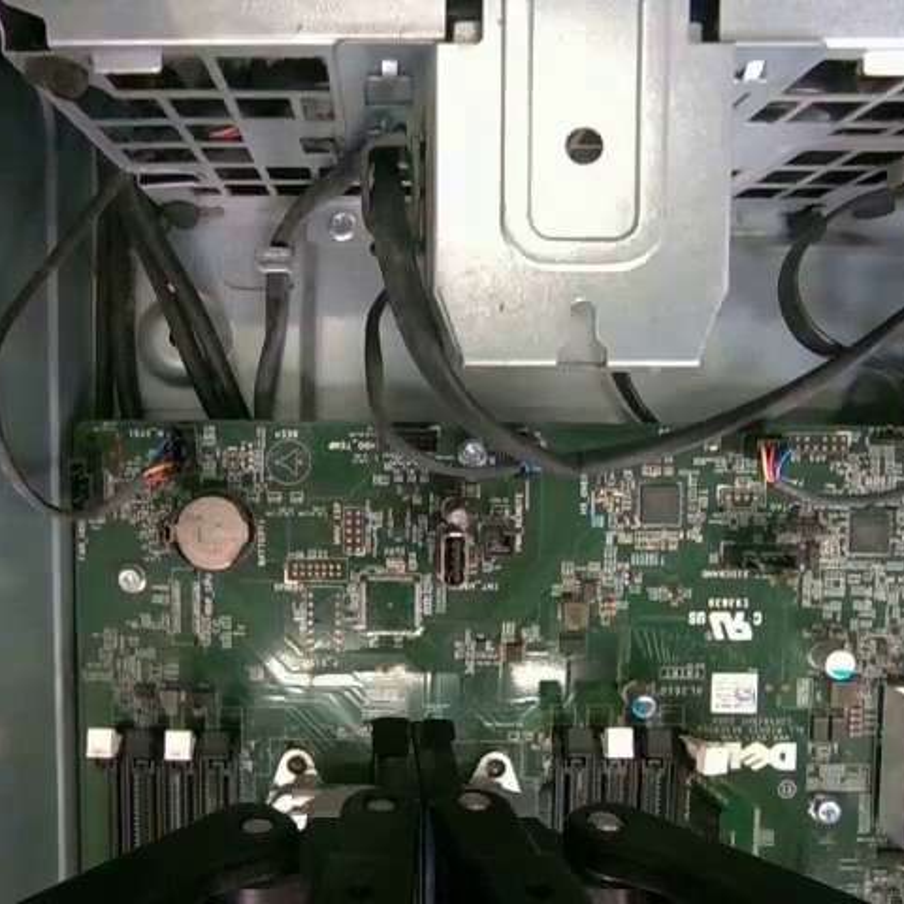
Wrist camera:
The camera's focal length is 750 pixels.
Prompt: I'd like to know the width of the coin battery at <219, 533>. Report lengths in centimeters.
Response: The coin battery at <219, 533>: about 2.1 centimeters.

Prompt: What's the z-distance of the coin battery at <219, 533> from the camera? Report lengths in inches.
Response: 7.9 inches, roughly.

